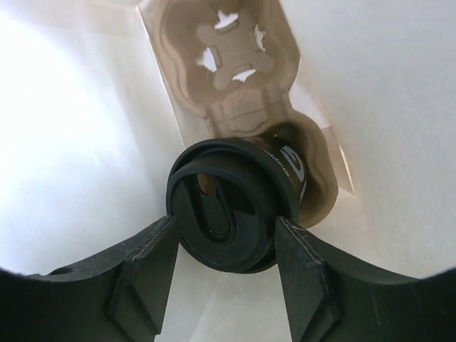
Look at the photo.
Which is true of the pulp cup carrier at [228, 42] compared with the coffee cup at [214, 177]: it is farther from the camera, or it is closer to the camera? farther
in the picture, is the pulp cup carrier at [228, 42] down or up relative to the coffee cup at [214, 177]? up
